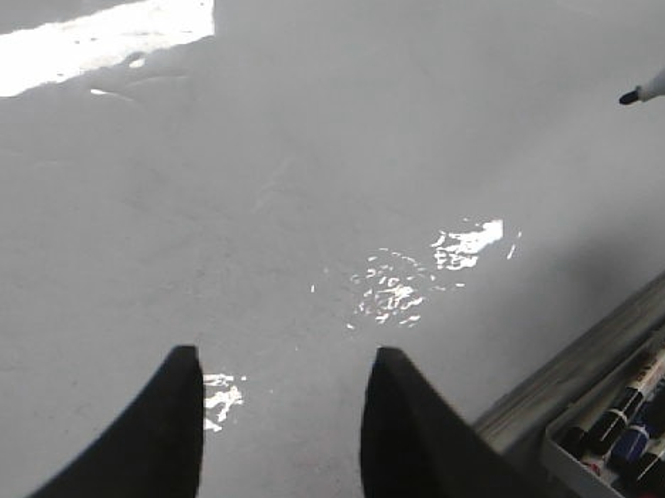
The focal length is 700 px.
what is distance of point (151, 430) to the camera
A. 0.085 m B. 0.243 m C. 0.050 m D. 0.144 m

A

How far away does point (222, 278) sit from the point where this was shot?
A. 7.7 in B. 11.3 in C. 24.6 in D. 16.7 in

B

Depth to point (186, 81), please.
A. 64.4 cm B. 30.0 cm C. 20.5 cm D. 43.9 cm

B

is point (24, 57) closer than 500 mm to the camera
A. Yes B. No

A

